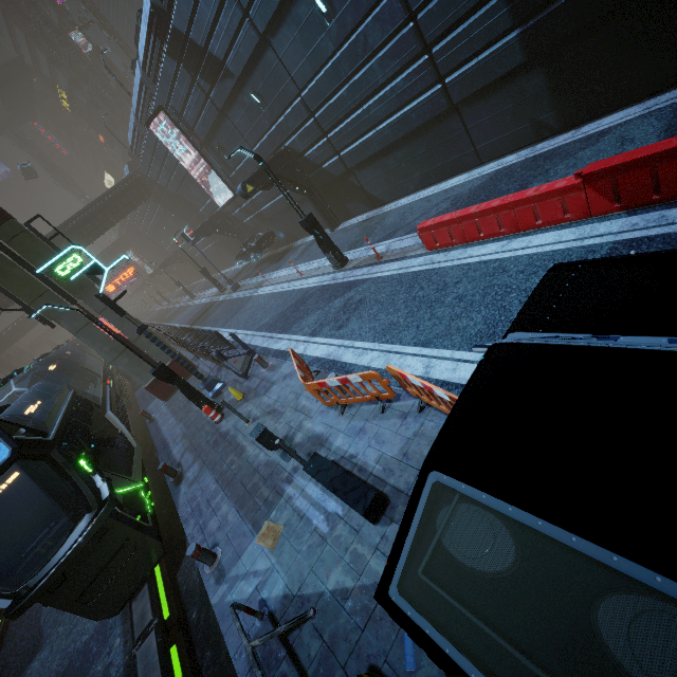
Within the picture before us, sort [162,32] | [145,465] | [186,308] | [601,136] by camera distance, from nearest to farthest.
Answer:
[601,136] → [145,465] → [162,32] → [186,308]

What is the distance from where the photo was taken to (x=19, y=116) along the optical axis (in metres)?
66.9

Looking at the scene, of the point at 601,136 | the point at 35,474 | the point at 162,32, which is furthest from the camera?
the point at 162,32

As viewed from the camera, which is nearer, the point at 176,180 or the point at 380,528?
the point at 380,528

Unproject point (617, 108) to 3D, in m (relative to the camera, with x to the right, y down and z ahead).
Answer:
(7.64, -6.30, 9.27)

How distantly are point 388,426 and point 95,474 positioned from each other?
22.4 feet

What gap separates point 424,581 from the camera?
2389 millimetres

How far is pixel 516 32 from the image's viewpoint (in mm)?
9055

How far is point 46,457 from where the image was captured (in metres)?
7.38

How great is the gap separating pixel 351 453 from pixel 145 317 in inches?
2730

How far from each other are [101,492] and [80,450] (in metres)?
1.61

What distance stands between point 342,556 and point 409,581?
3003 millimetres

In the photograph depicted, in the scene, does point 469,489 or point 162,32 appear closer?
point 469,489

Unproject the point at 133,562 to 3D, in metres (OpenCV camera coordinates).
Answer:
(-4.74, 5.18, 7.84)

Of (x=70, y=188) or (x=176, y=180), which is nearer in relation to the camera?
(x=176, y=180)

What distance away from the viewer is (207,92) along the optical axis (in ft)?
59.0

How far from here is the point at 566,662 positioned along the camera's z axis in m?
1.73

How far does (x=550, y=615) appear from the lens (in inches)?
74.2

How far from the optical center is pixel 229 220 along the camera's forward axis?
27.8 meters

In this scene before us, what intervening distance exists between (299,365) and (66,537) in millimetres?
5860

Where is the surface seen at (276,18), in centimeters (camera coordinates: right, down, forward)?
(-236, -1218, 1288)

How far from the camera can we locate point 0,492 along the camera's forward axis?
21.7 ft

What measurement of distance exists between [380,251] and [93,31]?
176 ft
